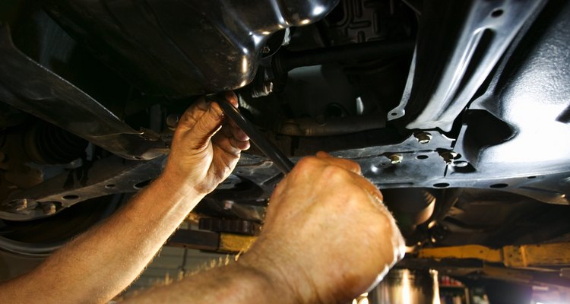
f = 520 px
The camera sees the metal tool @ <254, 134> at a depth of 25.3 inches.
